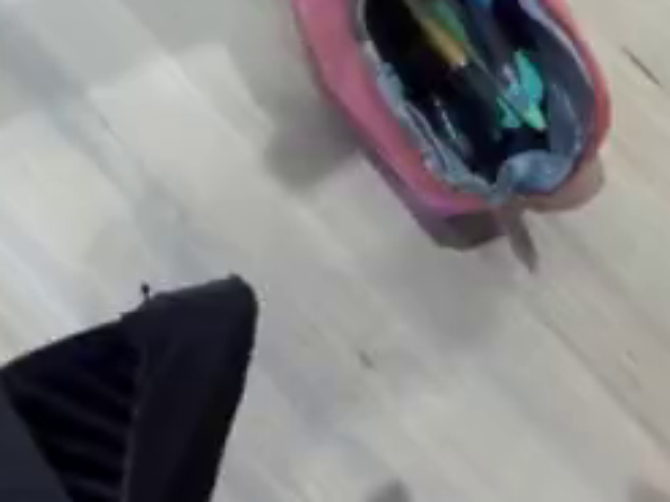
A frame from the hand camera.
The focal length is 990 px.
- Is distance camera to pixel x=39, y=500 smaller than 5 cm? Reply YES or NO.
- NO.
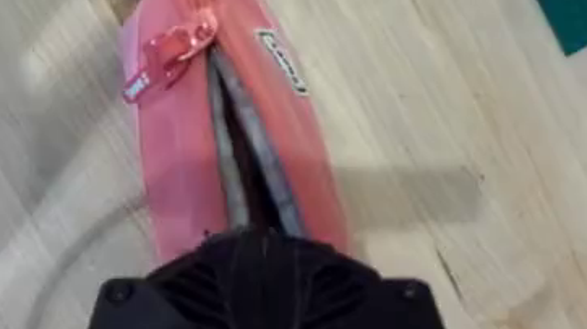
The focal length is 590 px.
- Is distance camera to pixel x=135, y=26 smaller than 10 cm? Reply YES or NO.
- NO.
